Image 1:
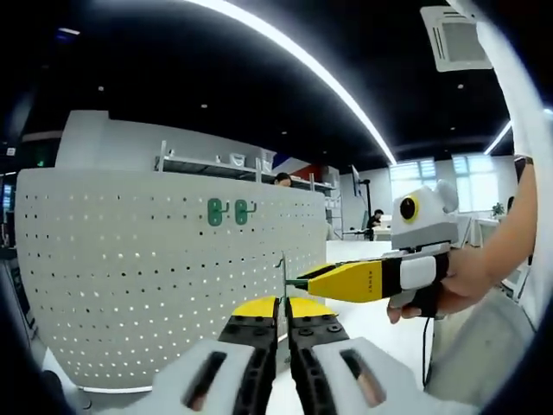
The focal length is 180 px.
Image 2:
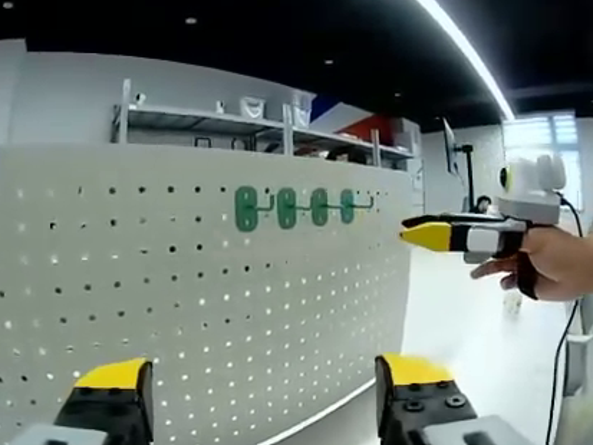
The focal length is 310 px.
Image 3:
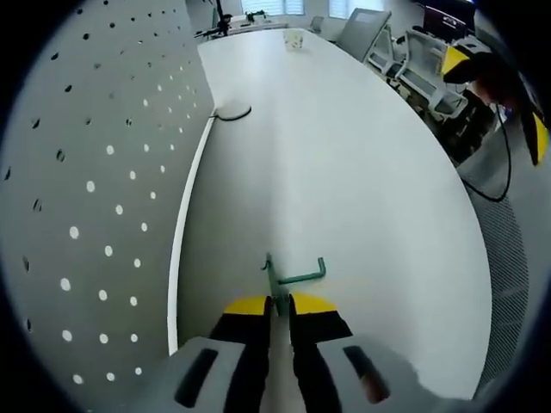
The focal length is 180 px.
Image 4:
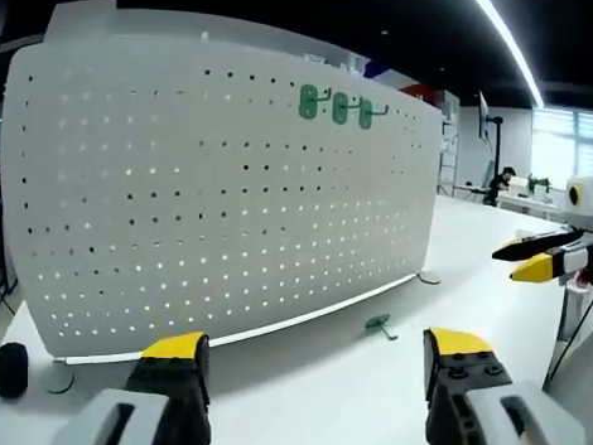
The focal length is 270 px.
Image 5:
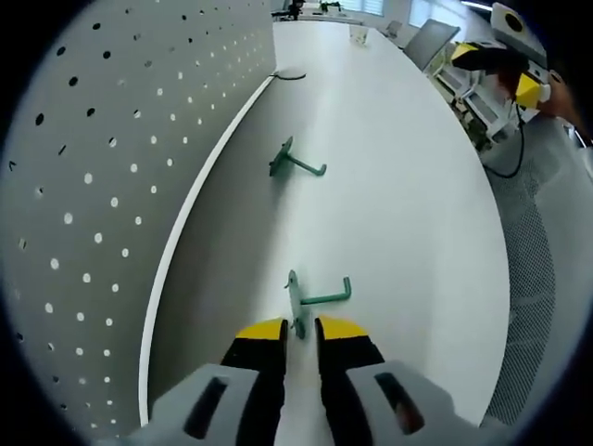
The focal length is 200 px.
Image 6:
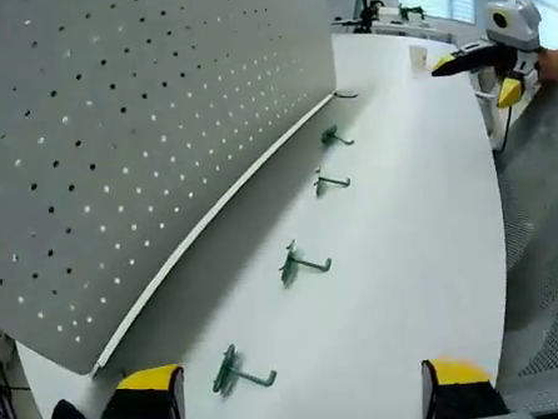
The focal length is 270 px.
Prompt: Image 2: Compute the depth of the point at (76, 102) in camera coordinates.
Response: ~1975 mm

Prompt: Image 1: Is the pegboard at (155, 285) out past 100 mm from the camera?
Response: Yes

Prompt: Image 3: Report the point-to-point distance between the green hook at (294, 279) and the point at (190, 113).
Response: ~197 mm

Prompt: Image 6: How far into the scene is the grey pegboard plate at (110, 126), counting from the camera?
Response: ~193 mm

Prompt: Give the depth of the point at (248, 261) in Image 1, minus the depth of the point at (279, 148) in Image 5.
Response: 135 mm

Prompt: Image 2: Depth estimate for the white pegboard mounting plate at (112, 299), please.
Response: ~210 mm

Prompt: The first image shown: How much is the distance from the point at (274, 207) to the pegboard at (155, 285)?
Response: ~267 mm

